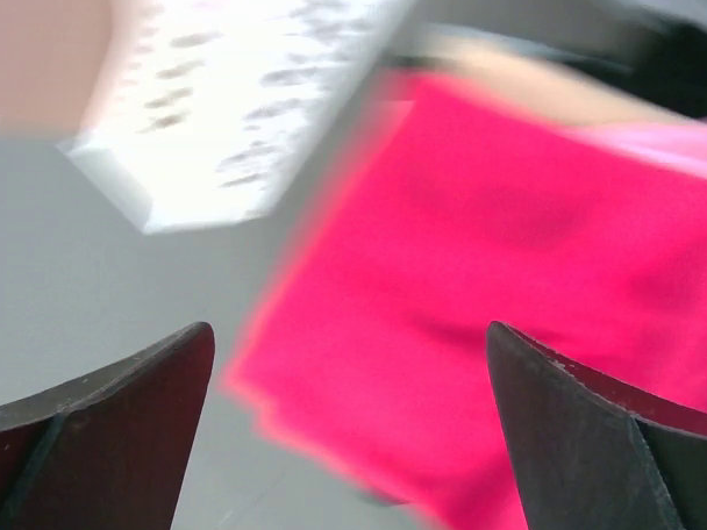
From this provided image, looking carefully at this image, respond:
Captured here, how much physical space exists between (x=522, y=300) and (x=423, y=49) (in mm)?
191

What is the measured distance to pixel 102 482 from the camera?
84mm

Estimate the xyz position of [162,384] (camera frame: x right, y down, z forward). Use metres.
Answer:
(-0.046, 0.028, 0.109)

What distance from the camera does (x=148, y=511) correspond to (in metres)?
0.102

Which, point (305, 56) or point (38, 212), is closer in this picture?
point (305, 56)

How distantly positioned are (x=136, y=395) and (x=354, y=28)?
27.1 cm

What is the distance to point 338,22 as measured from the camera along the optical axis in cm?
28.9

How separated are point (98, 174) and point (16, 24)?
0.915ft

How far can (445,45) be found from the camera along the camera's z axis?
296 millimetres

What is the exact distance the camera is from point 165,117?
0.304 m

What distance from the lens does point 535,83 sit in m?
0.207

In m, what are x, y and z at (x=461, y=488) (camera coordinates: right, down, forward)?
(0.049, 0.103, 0.206)

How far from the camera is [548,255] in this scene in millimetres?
200

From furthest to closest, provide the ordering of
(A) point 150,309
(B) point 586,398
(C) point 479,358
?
(A) point 150,309
(C) point 479,358
(B) point 586,398

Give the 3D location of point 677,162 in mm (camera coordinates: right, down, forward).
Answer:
(126, -40, 174)

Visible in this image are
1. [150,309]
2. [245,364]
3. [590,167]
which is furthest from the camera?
[150,309]

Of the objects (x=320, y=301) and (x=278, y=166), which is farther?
(x=278, y=166)

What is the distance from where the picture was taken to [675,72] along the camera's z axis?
22.9 cm

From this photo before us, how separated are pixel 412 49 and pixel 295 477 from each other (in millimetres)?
356

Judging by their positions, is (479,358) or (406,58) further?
(406,58)

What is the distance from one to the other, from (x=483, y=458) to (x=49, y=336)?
1.770ft

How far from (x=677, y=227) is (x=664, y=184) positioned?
17 millimetres

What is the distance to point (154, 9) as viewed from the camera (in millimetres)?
255
